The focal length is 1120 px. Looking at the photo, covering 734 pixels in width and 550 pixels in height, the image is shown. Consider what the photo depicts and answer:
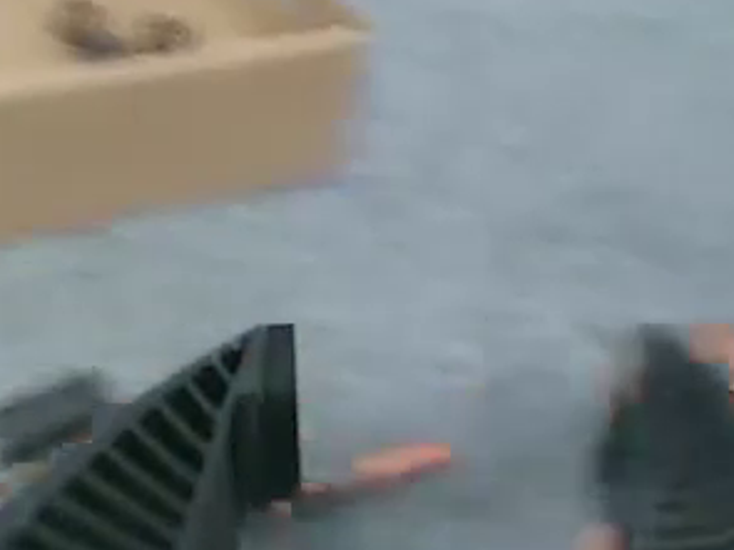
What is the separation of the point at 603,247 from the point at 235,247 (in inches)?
5.53

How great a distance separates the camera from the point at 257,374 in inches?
4.74

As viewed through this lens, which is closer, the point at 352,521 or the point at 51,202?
the point at 352,521

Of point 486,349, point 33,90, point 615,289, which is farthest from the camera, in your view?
point 615,289

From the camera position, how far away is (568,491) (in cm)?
35.9

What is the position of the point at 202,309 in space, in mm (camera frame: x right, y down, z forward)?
(-54, 11, 374)

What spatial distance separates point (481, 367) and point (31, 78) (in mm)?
173

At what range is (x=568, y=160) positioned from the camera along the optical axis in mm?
456

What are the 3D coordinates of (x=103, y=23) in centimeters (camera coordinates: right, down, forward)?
(-10.5, -9.9, 43.8)

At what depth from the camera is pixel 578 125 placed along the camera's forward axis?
0.47 m

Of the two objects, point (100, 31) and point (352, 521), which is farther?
point (100, 31)

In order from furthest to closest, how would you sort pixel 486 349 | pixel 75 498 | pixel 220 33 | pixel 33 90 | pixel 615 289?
pixel 220 33, pixel 615 289, pixel 486 349, pixel 33 90, pixel 75 498

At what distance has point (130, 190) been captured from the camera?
38.1 cm

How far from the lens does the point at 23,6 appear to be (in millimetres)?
448

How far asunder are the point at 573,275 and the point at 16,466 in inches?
8.10

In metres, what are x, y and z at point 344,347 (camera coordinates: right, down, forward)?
(-0.007, 0.024, 0.376)

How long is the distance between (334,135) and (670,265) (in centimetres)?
13.8

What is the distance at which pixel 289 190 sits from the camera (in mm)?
416

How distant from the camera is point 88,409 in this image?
0.33m

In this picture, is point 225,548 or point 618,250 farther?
point 618,250

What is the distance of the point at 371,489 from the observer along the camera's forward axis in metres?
0.34

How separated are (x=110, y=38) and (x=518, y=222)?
172 mm

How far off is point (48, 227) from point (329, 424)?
11.7cm
